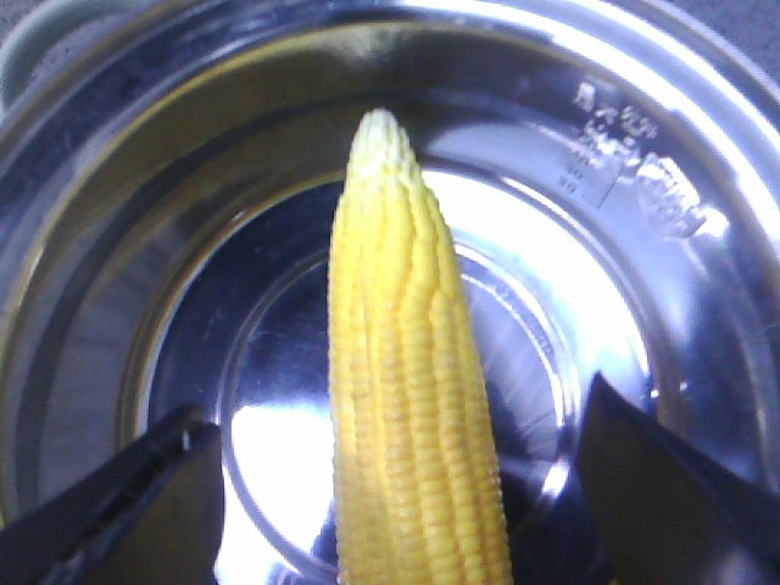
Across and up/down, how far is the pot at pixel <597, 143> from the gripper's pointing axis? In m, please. 0.063 m right and 0.044 m up.
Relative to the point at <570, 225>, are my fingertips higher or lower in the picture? Lower.
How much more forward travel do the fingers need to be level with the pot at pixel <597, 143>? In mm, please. Approx. 97 mm.
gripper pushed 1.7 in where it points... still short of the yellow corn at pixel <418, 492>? No.
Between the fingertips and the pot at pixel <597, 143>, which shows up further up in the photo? The pot at pixel <597, 143>.
